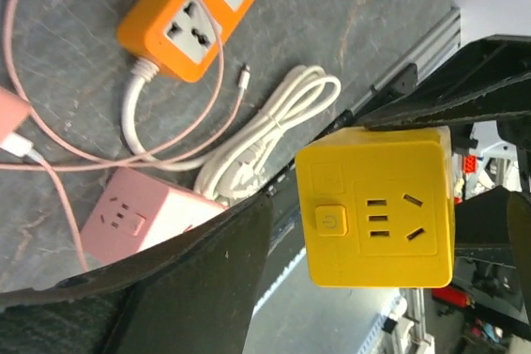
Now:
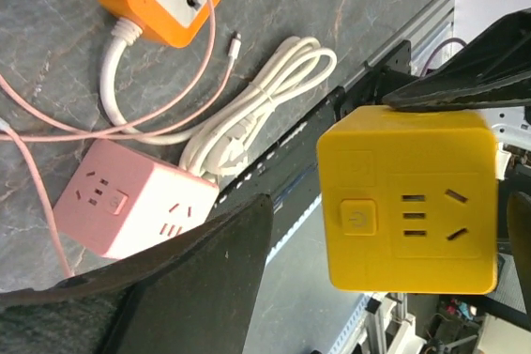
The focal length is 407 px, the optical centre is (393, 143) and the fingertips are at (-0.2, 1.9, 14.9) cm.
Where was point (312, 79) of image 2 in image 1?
[319, 104]
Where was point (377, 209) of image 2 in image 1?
[346, 213]
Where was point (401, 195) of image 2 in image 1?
[366, 201]
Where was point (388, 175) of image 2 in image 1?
[355, 183]
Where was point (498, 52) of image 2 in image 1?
[461, 76]
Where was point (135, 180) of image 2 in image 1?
[152, 204]
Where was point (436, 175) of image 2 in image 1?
[394, 182]
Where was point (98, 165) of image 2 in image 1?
[120, 191]
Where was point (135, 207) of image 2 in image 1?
[152, 228]
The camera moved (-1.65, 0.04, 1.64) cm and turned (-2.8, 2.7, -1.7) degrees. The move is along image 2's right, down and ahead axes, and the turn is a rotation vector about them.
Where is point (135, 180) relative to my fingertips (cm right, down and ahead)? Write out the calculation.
Match in image 1: (152, 204)
Lens distortion: small
Without the rotation = (152, 204) rotated by (2.8, -2.7, 1.7) degrees = (125, 178)
Shift in x = 125 - 135 = -10 px
Pixels from centre = 125 - 393 = -268 px
Depth = (focal length * move right - pixels from centre * move ahead) / shift = (407 * (-1.65) - (-268) * 1.64) / (-10) = (-671.55 - (-439.52)) / (-10) = -232.03 / (-10) = 23.2 cm
Right of the camera = (x - centre x) * depth / focal length = (135 - 393) * 23.2 / 407 = -14.7 cm
Down from the camera = (y - centre y) * depth / focal length = (180 - 143) * 23.2 / 407 = 2.1 cm
From the fingertips = (right, down, depth) - fingertips = (-14.7, 2.1, 23.2) - (-0.2, 1.9, 14.9) = (-14.5, 0.2, 8.3) cm
Would closing now pinch that exact spot? no
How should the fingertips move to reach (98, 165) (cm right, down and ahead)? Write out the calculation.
Match in image 1: (120, 191)
Lens distortion: small
Without the rotation = (120, 191) rotated by (2.8, -2.7, 1.7) degrees = (91, 164)
Shift in x = 91 - 98 = -7 px, too small to triangulate
Depth ~ 24.7 cm
Right of the camera ~ -18.1 cm
Down from the camera ~ 1.3 cm
From the fingertips = (right, down, depth) - fingertips = (-18.1, 1.3, 24.7) - (-0.2, 1.9, 14.9) = (-17.9, -0.6, 9.8) cm
Would closing now pinch that exact spot? no
